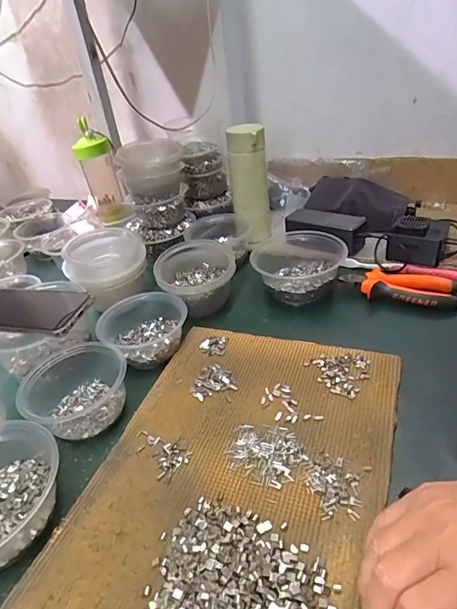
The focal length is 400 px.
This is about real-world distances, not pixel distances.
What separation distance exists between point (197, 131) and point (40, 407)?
60.1 centimetres

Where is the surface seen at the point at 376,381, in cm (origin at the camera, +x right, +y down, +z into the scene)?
(16.0, 8.4, 43.1)

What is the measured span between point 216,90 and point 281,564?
2.424ft

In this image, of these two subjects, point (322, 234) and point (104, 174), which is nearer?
point (322, 234)

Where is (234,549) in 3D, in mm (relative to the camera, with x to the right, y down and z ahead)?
(5, 187, 305)

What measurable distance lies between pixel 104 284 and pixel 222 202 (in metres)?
0.309

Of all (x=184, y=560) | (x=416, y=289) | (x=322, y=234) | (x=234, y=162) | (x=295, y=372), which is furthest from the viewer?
(x=234, y=162)

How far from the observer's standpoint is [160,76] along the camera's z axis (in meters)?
0.847

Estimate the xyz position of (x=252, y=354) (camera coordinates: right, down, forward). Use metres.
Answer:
(0.030, 0.062, 0.499)

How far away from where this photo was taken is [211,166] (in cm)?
74.7

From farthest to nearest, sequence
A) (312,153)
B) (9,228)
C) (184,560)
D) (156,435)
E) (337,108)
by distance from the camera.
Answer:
(312,153)
(9,228)
(337,108)
(156,435)
(184,560)

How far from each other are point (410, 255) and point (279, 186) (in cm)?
33.0

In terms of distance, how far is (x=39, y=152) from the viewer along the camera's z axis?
3.738 feet

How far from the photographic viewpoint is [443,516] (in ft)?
0.799

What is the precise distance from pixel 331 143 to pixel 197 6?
37.0cm

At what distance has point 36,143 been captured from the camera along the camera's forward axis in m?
1.124

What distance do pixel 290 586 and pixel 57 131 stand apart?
45.05 inches

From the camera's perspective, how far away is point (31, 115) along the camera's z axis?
3.480 ft

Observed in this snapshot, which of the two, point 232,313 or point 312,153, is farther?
point 312,153

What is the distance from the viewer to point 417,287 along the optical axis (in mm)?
538

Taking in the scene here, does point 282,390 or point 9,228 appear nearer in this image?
point 282,390

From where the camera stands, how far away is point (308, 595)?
283 millimetres

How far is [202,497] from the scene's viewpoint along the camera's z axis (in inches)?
13.94
